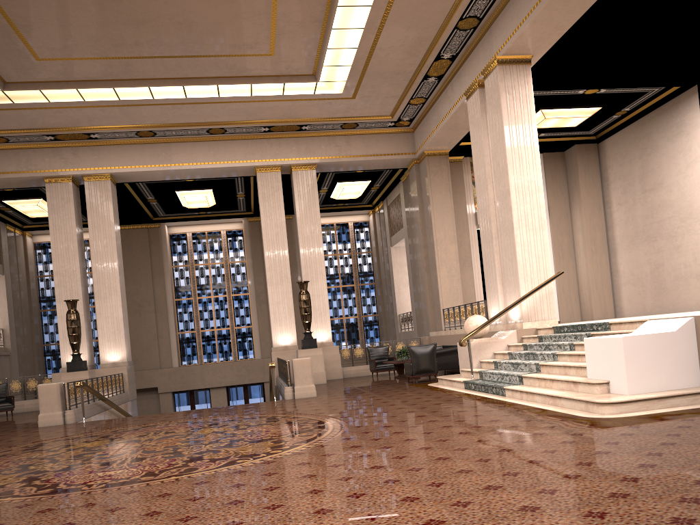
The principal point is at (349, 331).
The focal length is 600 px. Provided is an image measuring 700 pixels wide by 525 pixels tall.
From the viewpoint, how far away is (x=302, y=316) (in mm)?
16211

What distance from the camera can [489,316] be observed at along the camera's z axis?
13428 millimetres

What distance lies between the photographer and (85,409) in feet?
40.4

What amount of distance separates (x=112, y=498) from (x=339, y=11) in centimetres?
1012

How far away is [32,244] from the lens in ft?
76.5

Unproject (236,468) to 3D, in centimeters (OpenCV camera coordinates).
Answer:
(-104, 125, 551)

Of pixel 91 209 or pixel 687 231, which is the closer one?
pixel 687 231

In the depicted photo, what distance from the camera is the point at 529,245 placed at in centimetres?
1185

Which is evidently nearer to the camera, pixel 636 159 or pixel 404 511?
pixel 404 511

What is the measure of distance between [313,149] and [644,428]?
14.1 m

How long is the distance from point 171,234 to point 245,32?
13309 mm

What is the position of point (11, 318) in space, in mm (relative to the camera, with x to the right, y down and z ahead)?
(-11821, -446, 21061)

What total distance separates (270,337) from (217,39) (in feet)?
43.8

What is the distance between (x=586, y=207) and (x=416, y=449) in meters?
15.1

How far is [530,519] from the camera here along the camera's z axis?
328cm

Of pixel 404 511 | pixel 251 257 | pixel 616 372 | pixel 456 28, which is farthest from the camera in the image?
pixel 251 257

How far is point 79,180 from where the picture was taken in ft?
56.3

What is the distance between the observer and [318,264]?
17.7m

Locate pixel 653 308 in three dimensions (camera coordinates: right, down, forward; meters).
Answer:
(8.40, -0.64, 16.68)

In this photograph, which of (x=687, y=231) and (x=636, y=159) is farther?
(x=636, y=159)

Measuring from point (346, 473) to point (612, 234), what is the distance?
16.1 meters

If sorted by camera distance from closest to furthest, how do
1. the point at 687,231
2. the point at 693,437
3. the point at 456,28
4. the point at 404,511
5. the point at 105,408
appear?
the point at 404,511 → the point at 693,437 → the point at 456,28 → the point at 105,408 → the point at 687,231

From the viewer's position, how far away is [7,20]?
35.8 feet
